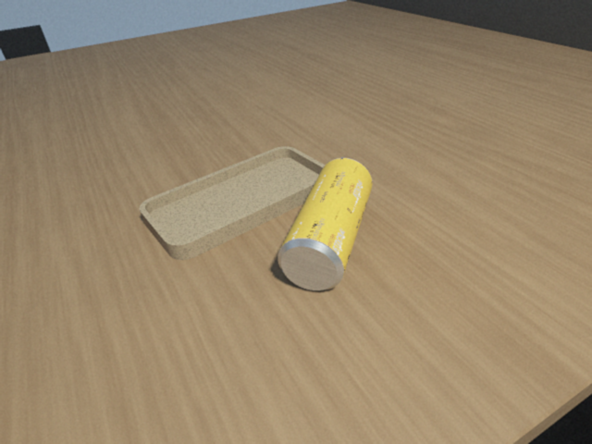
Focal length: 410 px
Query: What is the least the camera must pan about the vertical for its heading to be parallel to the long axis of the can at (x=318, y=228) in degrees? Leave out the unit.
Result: 21
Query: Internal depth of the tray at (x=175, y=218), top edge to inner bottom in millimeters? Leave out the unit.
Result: 12
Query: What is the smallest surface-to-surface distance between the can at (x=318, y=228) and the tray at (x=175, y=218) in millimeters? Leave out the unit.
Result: 8
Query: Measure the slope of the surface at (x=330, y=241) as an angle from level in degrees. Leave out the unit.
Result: 34
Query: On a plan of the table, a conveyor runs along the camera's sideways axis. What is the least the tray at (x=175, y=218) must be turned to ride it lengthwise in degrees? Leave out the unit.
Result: 37
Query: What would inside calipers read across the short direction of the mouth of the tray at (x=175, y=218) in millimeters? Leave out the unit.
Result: 85
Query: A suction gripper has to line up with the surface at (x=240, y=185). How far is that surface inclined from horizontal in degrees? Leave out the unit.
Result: 0
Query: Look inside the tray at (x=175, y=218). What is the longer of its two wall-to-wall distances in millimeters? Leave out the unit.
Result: 182
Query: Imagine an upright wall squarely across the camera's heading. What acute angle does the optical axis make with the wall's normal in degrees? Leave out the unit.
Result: 37
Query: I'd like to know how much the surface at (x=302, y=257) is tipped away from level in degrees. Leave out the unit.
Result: 90
